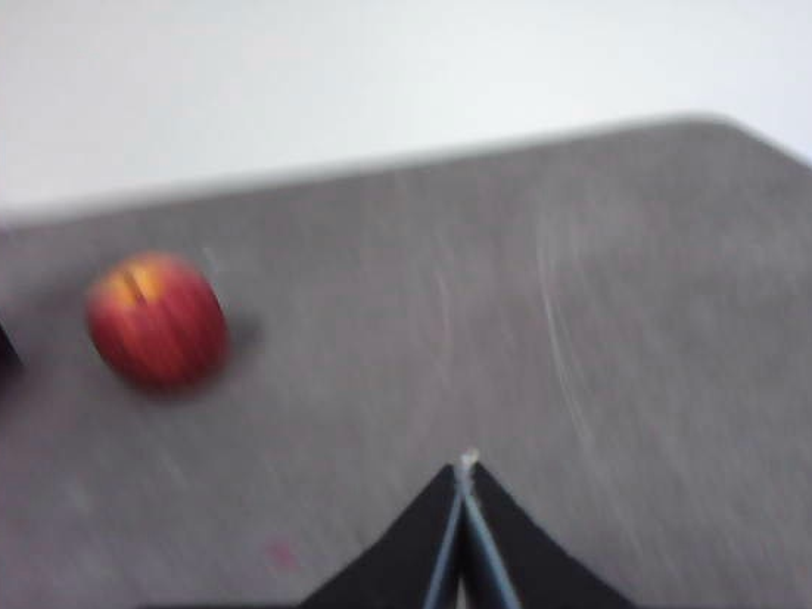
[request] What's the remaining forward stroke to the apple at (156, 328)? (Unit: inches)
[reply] 9.5 inches.
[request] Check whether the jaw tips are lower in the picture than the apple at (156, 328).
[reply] Yes.
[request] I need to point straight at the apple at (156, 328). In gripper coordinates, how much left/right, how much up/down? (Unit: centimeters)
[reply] Left 17.3 centimeters / down 5.1 centimeters.
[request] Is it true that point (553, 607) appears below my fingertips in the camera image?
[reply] Yes.
